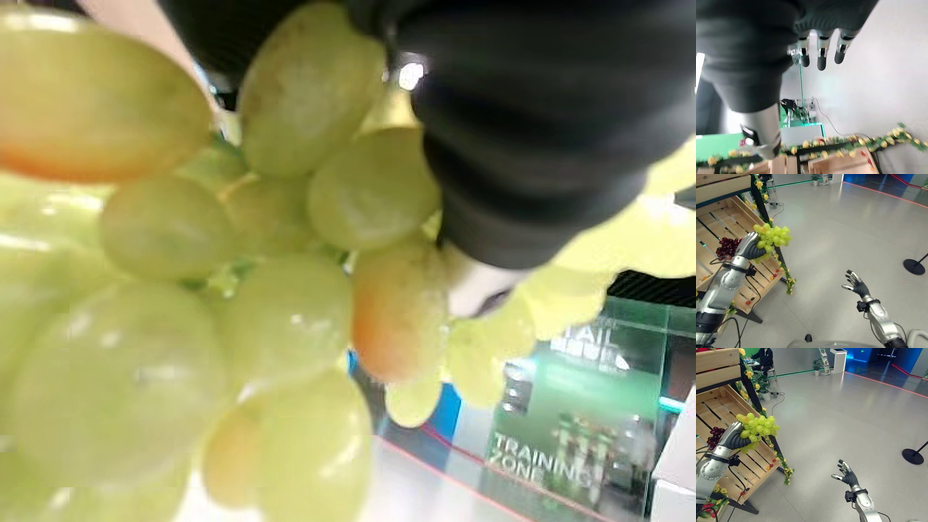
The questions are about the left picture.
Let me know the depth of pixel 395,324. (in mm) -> about 75mm
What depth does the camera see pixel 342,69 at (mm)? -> about 67mm
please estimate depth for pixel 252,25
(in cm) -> about 7.9cm
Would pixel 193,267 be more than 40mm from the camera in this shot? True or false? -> true
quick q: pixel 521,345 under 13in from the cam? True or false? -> true
